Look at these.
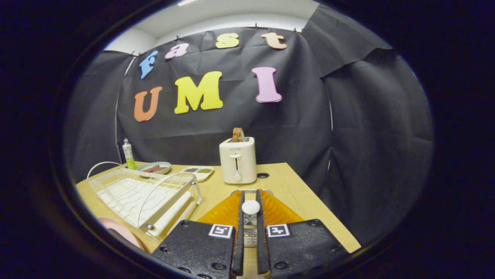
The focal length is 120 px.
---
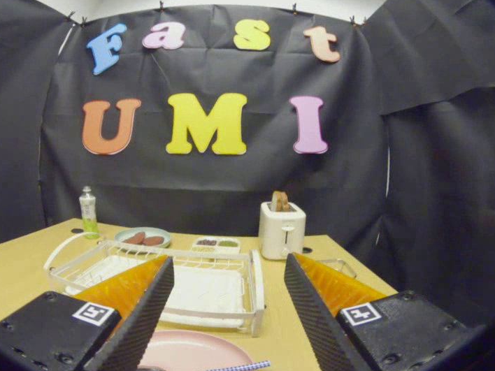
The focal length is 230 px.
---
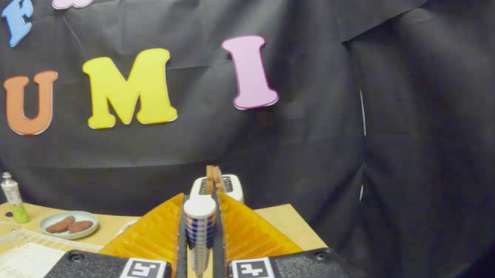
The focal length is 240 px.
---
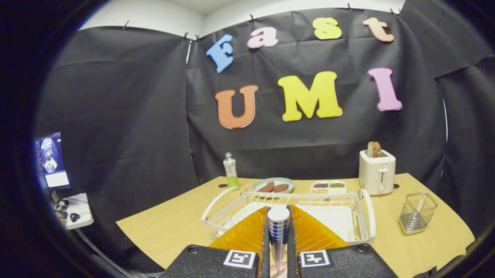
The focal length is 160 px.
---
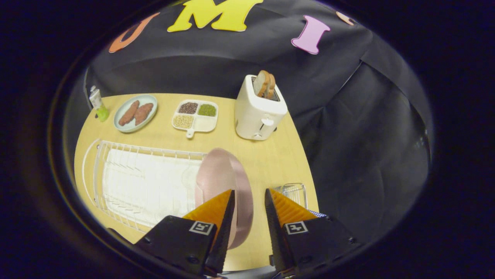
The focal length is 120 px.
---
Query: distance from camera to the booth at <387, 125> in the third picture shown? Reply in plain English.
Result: Looking through the camera, the booth at <387, 125> in the third picture shown is about 737 millimeters away.
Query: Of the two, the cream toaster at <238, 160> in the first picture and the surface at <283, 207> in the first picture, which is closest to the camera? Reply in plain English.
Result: Of the cream toaster at <238, 160> in the first picture and the surface at <283, 207> in the first picture, the shallower in depth is the surface at <283, 207> in the first picture.
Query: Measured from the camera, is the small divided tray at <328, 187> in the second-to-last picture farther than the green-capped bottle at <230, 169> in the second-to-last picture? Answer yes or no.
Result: No
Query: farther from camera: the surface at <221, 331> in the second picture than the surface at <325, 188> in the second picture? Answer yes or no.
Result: No
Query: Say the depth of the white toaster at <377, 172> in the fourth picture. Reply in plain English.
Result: The range from the camera to the white toaster at <377, 172> in the fourth picture is 438 millimeters.
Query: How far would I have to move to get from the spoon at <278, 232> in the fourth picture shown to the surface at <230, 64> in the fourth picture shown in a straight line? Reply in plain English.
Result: Going straight from the spoon at <278, 232> in the fourth picture shown to the surface at <230, 64> in the fourth picture shown covers 1186 millimeters.
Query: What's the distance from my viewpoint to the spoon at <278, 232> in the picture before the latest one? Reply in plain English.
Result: Relative to the camera, the spoon at <278, 232> in the picture before the latest one sits at a depth of 92 millimeters.
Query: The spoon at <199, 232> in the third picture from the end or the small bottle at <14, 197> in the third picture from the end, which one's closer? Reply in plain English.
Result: Of the two, the small bottle at <14, 197> in the third picture from the end and the spoon at <199, 232> in the third picture from the end, the one nearest the camera is the spoon.
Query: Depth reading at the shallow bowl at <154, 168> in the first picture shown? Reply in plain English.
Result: Measured from the camera, the shallow bowl at <154, 168> in the first picture shown is 539 millimeters away.
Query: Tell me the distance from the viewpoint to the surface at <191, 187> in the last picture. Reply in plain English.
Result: From the lens, the surface at <191, 187> in the last picture is about 289 millimeters away.
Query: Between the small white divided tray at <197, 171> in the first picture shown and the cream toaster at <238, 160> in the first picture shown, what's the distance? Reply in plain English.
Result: The 3D distance between the small white divided tray at <197, 171> in the first picture shown and the cream toaster at <238, 160> in the first picture shown comes to 274 millimeters.
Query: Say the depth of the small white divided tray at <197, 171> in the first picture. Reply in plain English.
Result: The z-distance from the camera to the small white divided tray at <197, 171> in the first picture is 544 millimeters.
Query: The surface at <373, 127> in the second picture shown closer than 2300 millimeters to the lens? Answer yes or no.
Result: Yes
